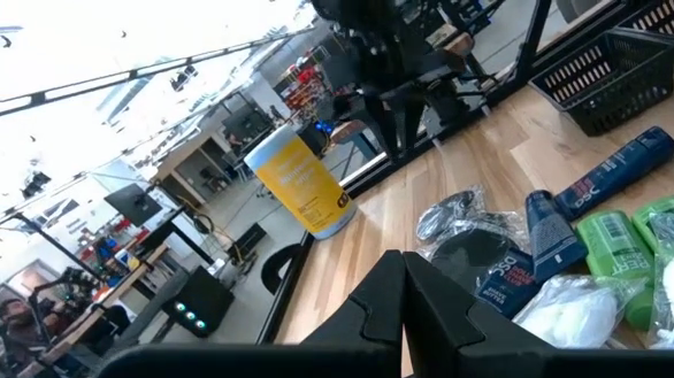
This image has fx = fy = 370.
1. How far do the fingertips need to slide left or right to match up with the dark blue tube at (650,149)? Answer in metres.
From here, 0.228 m to the right.
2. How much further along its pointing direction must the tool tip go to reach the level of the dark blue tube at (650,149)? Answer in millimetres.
Something like 218 mm.
